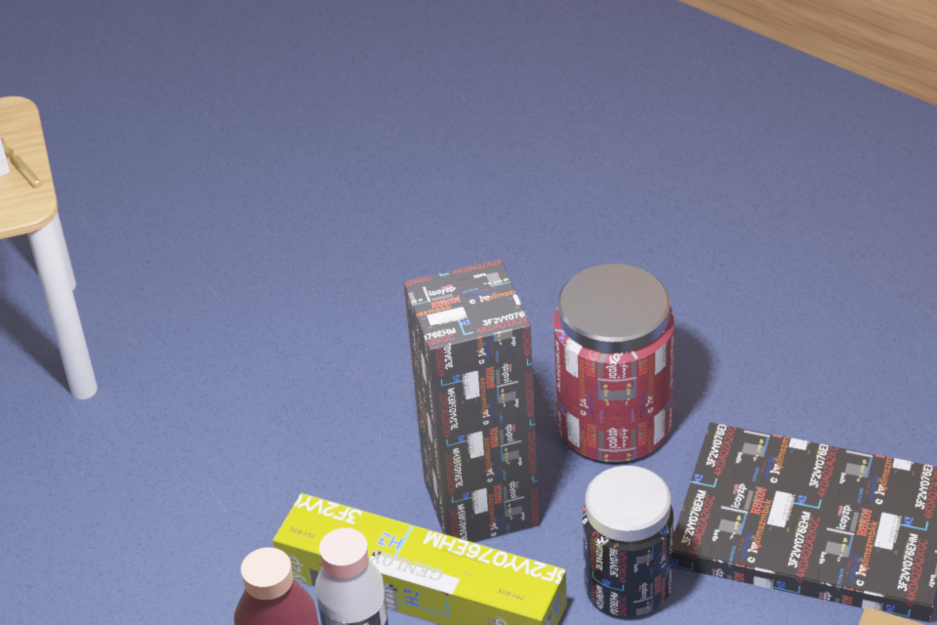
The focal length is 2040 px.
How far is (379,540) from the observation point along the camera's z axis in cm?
140.2

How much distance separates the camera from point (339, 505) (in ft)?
4.680

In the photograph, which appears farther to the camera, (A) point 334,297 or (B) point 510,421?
(A) point 334,297

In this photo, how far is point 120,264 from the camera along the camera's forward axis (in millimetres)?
1678

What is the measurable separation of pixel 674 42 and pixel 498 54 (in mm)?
161

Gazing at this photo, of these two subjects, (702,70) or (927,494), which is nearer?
(927,494)

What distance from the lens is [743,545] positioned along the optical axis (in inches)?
55.51

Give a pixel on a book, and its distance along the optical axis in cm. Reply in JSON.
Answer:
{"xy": [812, 521], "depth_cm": 142.1}

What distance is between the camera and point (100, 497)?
4.911ft

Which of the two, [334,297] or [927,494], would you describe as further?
[334,297]

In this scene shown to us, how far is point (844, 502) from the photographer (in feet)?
4.700

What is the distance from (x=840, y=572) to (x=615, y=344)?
218 millimetres

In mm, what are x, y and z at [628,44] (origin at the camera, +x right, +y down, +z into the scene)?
(145, -243, 1855)

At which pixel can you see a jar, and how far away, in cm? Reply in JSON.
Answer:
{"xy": [614, 362], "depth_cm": 141.6}

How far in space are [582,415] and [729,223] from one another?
0.949 ft

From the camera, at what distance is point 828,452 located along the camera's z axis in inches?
57.73

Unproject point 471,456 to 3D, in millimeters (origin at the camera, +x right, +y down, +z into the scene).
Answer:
(2, 98, 1384)

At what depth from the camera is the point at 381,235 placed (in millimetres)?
1686

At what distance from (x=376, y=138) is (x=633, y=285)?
0.412m
